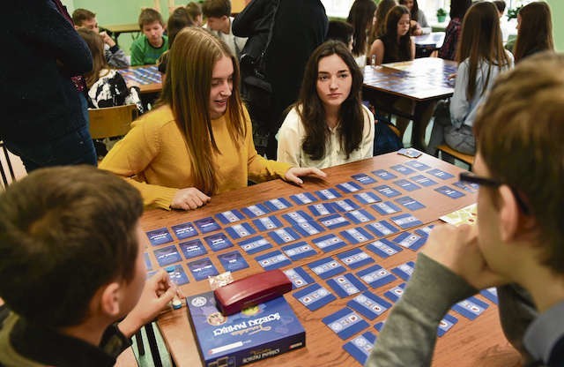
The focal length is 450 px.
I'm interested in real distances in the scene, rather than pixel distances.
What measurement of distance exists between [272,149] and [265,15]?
0.97m

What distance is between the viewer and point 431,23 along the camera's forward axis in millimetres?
8852

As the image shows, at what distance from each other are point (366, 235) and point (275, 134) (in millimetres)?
1923

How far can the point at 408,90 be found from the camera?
3.97 m

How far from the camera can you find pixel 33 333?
87cm

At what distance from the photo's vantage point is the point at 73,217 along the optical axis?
30.9 inches

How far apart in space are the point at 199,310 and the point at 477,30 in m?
3.15

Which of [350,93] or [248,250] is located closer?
[248,250]

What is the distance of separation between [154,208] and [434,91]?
9.53ft

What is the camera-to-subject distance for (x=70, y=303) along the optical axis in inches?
32.6

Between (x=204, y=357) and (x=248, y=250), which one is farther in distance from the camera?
(x=248, y=250)

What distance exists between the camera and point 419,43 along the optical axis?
21.8 feet

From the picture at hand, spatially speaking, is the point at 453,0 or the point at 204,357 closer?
the point at 204,357

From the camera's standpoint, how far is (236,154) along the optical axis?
2254 millimetres

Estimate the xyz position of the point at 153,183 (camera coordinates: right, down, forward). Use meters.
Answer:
(-0.60, 0.00, 2.13)

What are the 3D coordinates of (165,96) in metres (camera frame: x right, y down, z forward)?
(-0.54, -0.40, 2.10)

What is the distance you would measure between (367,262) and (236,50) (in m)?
3.64

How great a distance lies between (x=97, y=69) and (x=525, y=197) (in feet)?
11.7

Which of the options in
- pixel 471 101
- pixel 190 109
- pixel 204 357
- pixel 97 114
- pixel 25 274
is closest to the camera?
pixel 25 274

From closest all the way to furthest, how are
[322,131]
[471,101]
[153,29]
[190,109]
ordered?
[190,109]
[322,131]
[471,101]
[153,29]

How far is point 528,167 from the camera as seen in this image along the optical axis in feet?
2.06

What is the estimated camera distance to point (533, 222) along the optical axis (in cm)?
66

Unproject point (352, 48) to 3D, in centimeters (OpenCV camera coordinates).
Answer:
(80, -154, 515)
